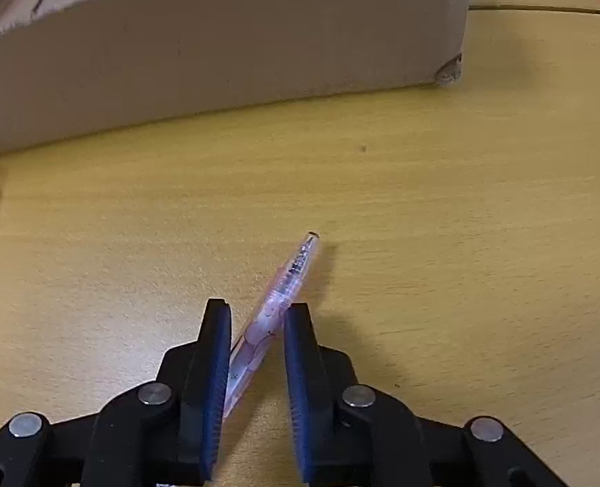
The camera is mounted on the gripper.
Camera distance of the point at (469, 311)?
around 13.0 centimetres
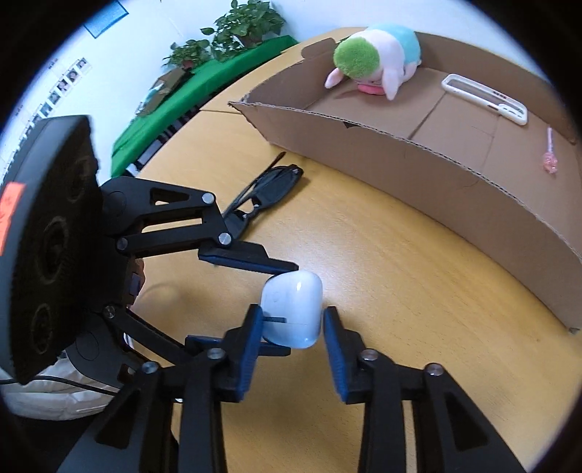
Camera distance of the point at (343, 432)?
around 12.3 centimetres
